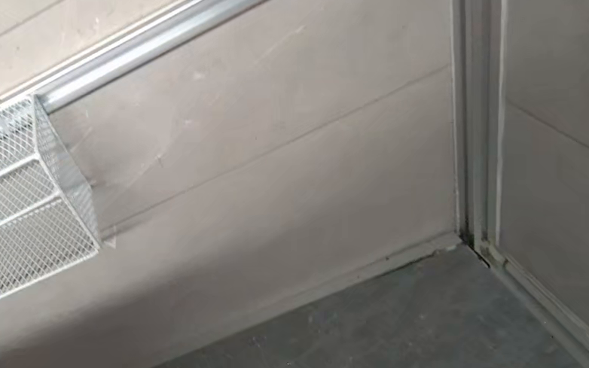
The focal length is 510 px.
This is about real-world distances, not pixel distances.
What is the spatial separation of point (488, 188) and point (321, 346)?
0.918ft

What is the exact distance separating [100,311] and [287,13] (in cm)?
42.9

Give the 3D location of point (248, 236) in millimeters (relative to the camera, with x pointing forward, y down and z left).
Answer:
(691, 66, 63)

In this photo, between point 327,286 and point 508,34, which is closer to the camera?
point 508,34

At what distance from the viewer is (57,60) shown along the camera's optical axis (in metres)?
0.471

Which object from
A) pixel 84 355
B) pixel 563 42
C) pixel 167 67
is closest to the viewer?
pixel 167 67

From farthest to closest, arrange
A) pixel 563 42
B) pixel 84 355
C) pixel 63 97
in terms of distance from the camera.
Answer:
pixel 84 355
pixel 563 42
pixel 63 97

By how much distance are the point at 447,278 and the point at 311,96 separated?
0.293 metres

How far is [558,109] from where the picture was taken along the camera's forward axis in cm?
61.3

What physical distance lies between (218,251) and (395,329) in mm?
234

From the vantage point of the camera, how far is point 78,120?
0.514 meters

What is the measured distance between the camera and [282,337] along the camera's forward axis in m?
0.711

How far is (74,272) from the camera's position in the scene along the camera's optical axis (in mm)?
613

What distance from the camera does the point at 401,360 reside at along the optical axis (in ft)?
2.181

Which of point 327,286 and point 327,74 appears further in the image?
point 327,286

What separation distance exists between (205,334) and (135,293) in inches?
4.94

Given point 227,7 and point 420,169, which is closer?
point 227,7

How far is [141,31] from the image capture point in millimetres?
485

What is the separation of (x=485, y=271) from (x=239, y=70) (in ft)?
1.302

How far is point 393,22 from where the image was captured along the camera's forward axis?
0.612 meters

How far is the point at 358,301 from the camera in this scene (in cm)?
73.7

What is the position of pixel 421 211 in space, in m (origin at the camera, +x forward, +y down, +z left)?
(0.779, 0.038, -0.155)

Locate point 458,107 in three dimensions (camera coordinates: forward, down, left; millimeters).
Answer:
(702, -80, -175)
